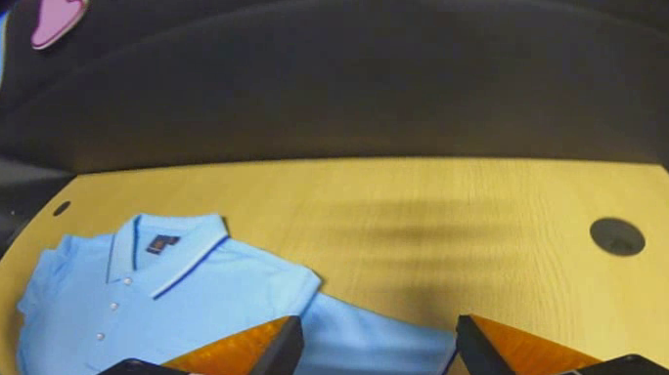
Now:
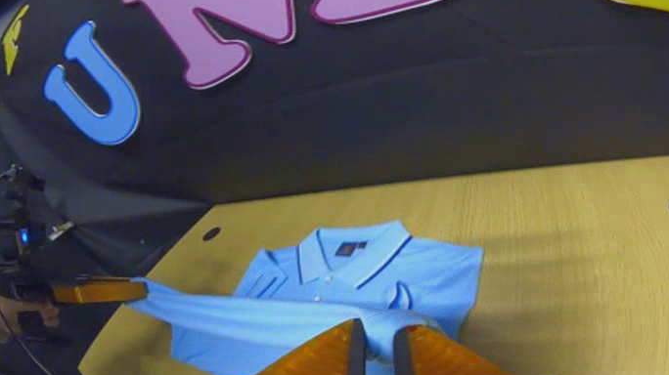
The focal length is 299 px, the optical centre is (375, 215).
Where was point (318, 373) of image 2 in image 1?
on the gripper
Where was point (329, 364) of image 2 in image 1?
on the gripper
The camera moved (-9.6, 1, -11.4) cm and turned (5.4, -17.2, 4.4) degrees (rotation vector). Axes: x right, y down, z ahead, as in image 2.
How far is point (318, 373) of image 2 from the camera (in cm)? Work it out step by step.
In image 1: it moves with the camera, so can't triangulate
Depth ≈ 9.3 cm
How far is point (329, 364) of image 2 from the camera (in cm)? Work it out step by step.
In image 1: it moves with the camera, so can't triangulate
Depth ≈ 10.0 cm
